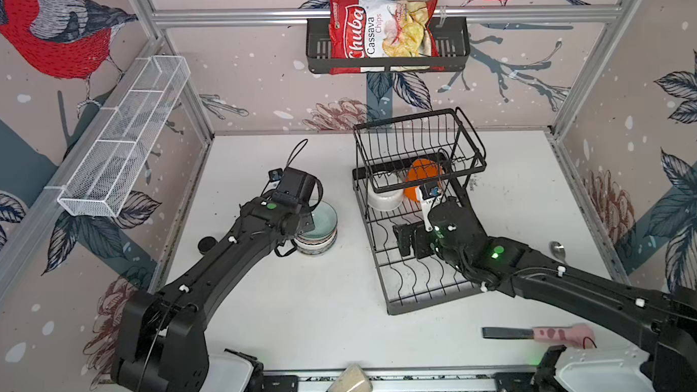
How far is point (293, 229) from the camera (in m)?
0.64
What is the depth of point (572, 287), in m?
0.50
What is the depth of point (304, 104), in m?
1.21
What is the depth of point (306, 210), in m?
0.79
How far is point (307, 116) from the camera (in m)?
1.24
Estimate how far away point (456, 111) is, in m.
0.93
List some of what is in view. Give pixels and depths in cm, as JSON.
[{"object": "metal spoon", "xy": [558, 249], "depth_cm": 94.1}]
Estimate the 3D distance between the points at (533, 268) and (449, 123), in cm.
45.9
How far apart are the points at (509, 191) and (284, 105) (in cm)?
75.0
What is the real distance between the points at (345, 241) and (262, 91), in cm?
54.3
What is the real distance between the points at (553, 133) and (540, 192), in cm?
29.5
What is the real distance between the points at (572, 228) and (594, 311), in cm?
58.9
